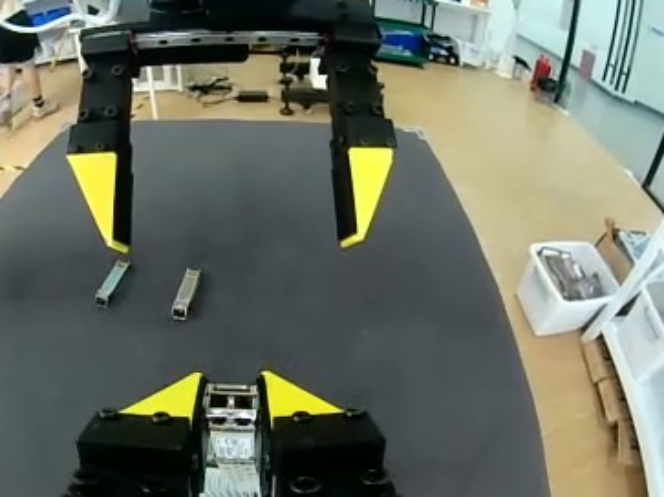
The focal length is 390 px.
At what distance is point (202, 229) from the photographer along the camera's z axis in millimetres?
424

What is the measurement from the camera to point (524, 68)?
3.529 meters

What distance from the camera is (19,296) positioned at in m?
0.310

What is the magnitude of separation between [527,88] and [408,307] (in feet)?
13.382

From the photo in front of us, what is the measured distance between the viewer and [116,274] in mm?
349

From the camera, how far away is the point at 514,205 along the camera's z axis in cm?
186.1

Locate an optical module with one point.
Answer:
(229, 446)

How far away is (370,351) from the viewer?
1.111ft

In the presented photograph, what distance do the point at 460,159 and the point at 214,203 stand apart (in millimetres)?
1925

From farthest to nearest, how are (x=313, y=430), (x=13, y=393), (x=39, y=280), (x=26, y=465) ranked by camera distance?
(x=39, y=280), (x=13, y=393), (x=26, y=465), (x=313, y=430)

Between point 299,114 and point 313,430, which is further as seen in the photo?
point 299,114

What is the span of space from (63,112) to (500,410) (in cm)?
321.0

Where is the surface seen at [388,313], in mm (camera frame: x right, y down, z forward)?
(57, 63, 372)

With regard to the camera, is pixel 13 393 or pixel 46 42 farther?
pixel 46 42

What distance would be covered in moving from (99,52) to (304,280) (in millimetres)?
297

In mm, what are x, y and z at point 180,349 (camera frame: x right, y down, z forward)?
(-129, 90, 311)

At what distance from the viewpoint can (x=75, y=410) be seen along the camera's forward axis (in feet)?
0.806

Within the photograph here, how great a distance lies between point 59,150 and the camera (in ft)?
1.707
